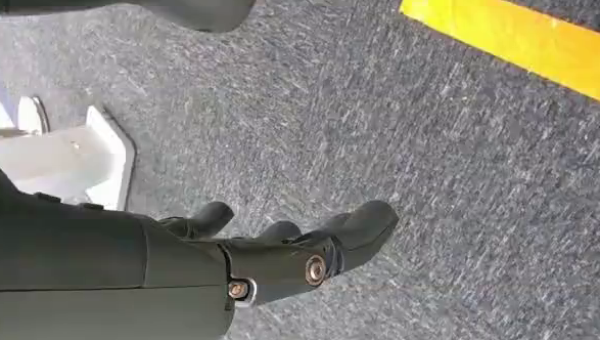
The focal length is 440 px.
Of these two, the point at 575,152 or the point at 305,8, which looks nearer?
the point at 575,152

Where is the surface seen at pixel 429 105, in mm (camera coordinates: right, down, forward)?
(176, -87, 620)

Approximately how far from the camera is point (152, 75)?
112.0 centimetres

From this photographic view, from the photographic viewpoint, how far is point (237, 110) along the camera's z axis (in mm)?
903

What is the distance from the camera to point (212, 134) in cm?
97.3

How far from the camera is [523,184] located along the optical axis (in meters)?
0.548

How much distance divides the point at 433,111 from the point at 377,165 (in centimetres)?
11.9

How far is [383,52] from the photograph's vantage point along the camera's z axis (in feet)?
2.173

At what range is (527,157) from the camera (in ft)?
1.782

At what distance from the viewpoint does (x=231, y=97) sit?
91.3cm

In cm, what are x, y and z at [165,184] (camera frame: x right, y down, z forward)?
(-35.3, 3.9, 113.5)

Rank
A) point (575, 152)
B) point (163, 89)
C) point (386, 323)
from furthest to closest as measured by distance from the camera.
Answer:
point (163, 89) > point (386, 323) > point (575, 152)

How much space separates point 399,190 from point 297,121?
230mm

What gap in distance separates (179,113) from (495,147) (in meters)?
0.731

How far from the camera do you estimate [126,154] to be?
4.011ft

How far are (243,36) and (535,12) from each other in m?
0.521

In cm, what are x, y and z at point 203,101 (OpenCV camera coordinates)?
(-21.5, -15.1, 98.1)

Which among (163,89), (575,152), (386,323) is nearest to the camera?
(575,152)

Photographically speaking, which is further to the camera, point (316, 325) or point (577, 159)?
point (316, 325)

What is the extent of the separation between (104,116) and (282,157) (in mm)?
754

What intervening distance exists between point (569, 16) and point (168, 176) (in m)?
0.901

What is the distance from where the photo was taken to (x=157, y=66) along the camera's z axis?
1100 mm

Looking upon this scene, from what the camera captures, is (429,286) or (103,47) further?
(103,47)
